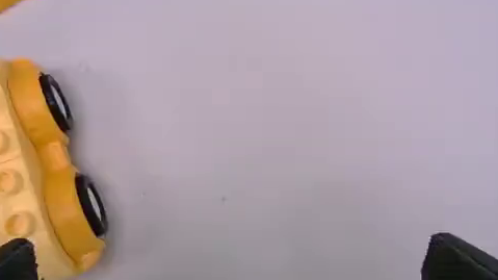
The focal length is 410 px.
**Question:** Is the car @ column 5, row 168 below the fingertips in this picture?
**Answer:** no

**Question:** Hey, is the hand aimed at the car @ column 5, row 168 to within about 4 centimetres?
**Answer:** no

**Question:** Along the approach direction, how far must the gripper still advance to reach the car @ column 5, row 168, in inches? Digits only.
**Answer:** 2.1

